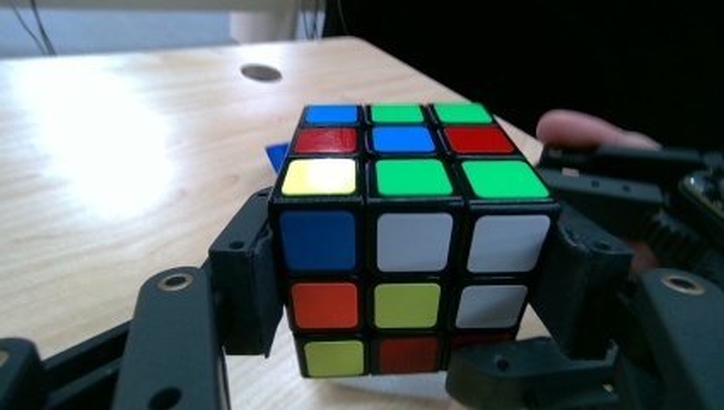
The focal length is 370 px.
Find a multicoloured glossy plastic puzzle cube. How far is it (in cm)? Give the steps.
Location: (414, 207)
Opposite edges: (276, 241), (547, 237)
Span in the image = √((547 - 276)² + (241 - 237)²) = 271 px
Physical span ≈ 5.5 cm
Depth = focal length × physical span / span in the image = 370 × 5.5 / 271 = 7.5 cm
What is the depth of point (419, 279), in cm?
8.0
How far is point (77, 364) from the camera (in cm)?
6.1
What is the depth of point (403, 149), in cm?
8.6
